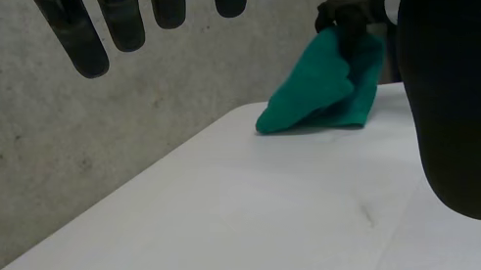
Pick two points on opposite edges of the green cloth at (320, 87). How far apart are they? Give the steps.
True span: about 16.8 cm
Edges: (312, 125), (334, 27)
Span in the image = sqrt((334 - 312)^2 + (125 - 27)^2) = 100 px
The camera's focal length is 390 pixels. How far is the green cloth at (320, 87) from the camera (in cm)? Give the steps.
Depth = focal length * true span / span in the image = 390 * 16.8 / 100 = 65.5 cm
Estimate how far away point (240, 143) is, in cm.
73.0
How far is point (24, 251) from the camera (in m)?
0.619
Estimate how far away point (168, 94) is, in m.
0.838
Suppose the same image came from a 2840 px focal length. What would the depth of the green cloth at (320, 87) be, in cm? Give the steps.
Depth = focal length * true span / span in the image = 2840 * 16.8 / 100 = 477.1 cm
